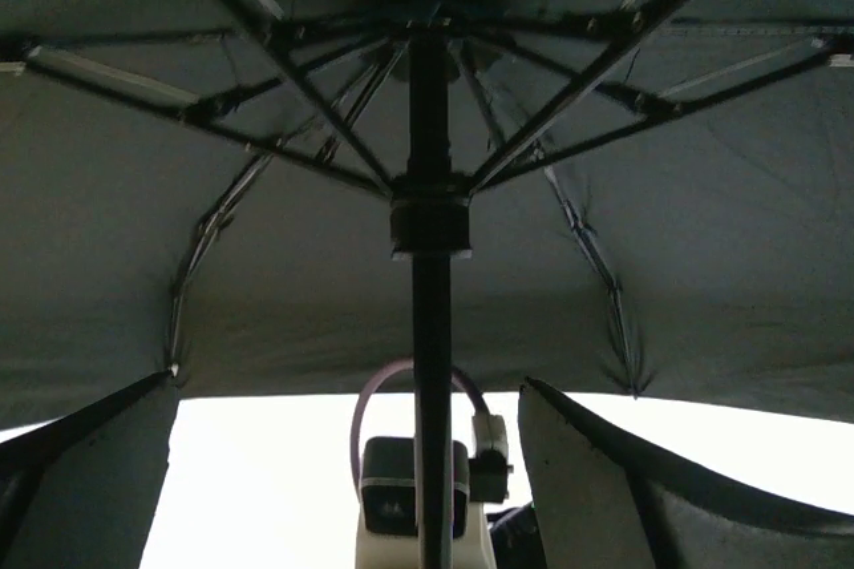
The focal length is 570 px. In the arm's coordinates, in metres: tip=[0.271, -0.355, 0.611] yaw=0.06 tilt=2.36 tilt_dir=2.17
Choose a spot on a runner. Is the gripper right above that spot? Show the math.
Runner: pixel (428, 225)
Where the gripper would land: (347, 391)
Offset right in the picture: about -0.001 m
Offset up in the picture: about -0.001 m
Picture right, in the arm's axes = (cos(yaw), sin(yaw)) = (cos(0.06), sin(0.06)) = (0.998, 0.060)
Picture up, in the arm's axes = (-sin(yaw), cos(yaw)) = (-0.060, 0.998)
Move = offset right * picture right + offset up * picture up = -0.001 * (0.998, 0.060) + (-0.001) * (-0.060, 0.998) = (-0.001, -0.001) m
Target = tip + move = (0.271, -0.355) + (-0.001, -0.001) = (0.270, -0.356) m
Length of the move = sqrt((-0.001)^2 + (-0.001)^2) = 0.001 m
Lined up (within 0.02 m)? 0.001 < 0.02, so yes
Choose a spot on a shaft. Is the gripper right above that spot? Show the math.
Shaft: pixel (430, 374)
Where the gripper would land: (347, 391)
Offset right in the picture: about 0.017 m
Offset up in the picture: about 0.005 m
Picture right, in the arm's axes = (cos(yaw), sin(yaw)) = (cos(0.06), sin(0.06)) = (0.998, 0.060)
Picture up, in the arm's axes = (-sin(yaw), cos(yaw)) = (-0.060, 0.998)
Move = offset right * picture right + offset up * picture up = 0.017 * (0.998, 0.060) + 0.005 * (-0.060, 0.998) = (0.017, 0.006) m
Target = tip + move = (0.271, -0.355) + (0.017, 0.006) = (0.288, -0.349) m
Length of the move = sqrt(0.017^2 + 0.006^2) = 0.018 m
Lined up (within 0.02 m)? 0.018 < 0.02, so yes
